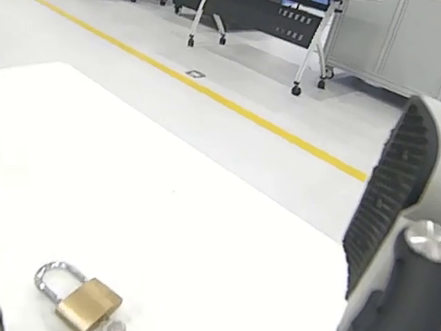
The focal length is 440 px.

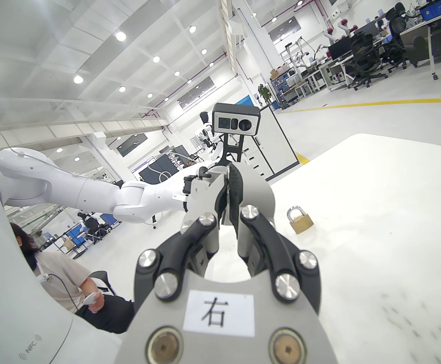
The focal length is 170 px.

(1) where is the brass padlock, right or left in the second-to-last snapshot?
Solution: left
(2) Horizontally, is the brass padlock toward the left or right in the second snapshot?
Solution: right
